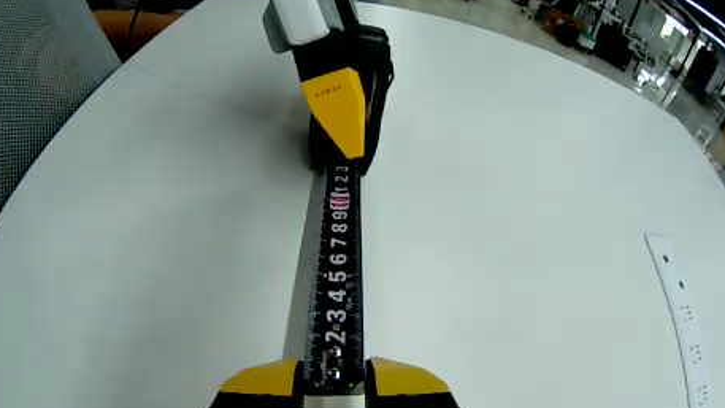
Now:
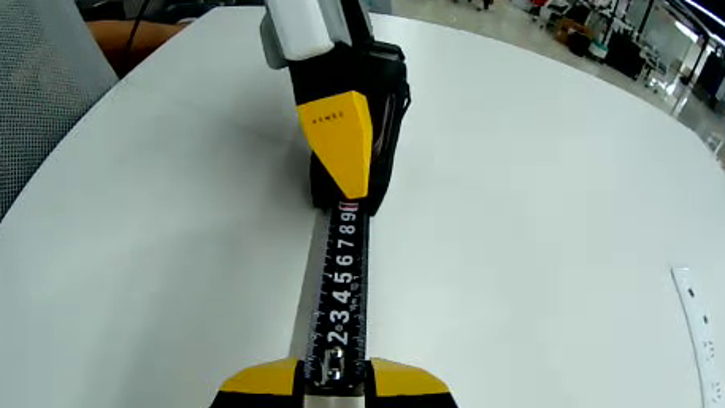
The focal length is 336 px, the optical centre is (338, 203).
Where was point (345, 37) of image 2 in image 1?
[338, 24]
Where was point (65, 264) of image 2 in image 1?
[74, 233]
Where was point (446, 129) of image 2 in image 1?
[429, 109]
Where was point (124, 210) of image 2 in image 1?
[131, 182]
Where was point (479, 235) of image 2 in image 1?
[460, 202]
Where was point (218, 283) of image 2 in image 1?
[221, 243]
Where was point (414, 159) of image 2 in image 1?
[399, 135]
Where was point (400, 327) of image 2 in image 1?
[388, 280]
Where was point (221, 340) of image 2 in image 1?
[225, 293]
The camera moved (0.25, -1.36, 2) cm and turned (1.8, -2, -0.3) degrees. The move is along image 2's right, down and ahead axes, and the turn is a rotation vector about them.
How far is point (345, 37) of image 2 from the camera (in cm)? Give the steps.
In image 1: (338, 24)
Lens distortion: too large to triangulate
Depth ≈ 13.7 cm
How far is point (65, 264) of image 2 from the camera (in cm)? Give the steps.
In image 1: (74, 233)
Lens distortion: too large to triangulate
Depth ≈ 15.5 cm
